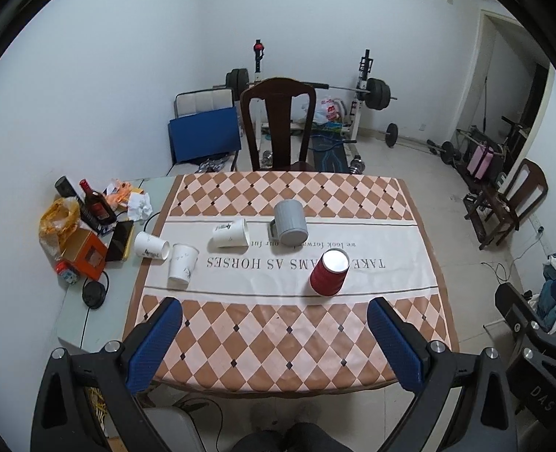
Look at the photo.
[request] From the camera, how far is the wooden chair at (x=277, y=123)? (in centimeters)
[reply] Approximately 111.7 cm
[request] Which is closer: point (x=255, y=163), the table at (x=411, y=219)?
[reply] The table at (x=411, y=219)
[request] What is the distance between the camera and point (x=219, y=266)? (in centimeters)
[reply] Approximately 55.0 cm
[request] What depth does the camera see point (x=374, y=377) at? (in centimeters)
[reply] Approximately 37.6 cm
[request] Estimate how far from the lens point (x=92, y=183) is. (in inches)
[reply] Approximately 23.4 in
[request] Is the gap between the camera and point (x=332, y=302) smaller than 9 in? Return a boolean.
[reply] False
